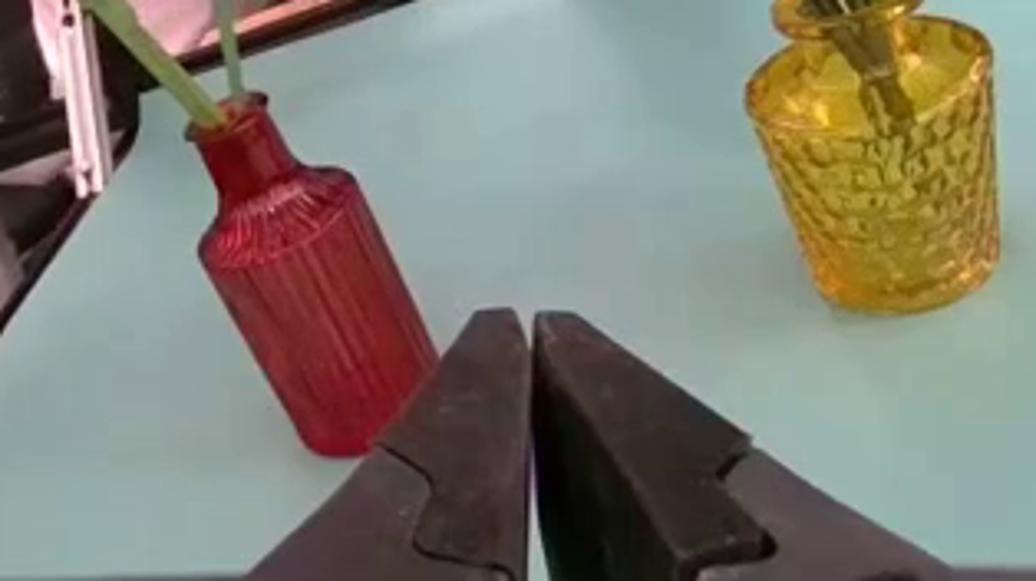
3 centimetres wide hole, the yellow vase @ 869,100 pass or not
Answer yes or no.
No.

Estimate, in the real 3D scene, the distance from the yellow vase @ 869,100 to the red vase @ 298,259. Give it in centimeters. A rough figure will do.
The distance is about 18 centimetres.

Camera distance of the red vase @ 298,259 in centimeters? A rough figure will do.
Estimated at 34 centimetres.

